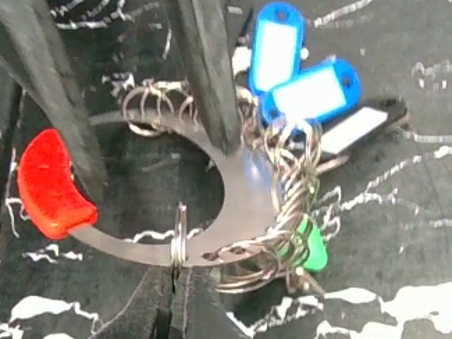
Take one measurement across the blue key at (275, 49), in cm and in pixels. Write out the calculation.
Real span ≈ 1.9 cm
Edge pixels: (253, 47), (299, 52)
Span in pixels = √((299 - 253)² + (52 - 47)²) = 46 px
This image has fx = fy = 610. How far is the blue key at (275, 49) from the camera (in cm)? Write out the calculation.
Depth = focal length · real span / span in pixels = 610 · 1.9 / 46 = 25.2 cm
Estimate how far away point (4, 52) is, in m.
0.16
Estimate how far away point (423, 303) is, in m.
0.22
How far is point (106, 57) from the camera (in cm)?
29.4
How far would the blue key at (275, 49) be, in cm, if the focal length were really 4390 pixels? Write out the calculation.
Depth = focal length · real span / span in pixels = 4390 · 1.9 / 46 = 181.3 cm
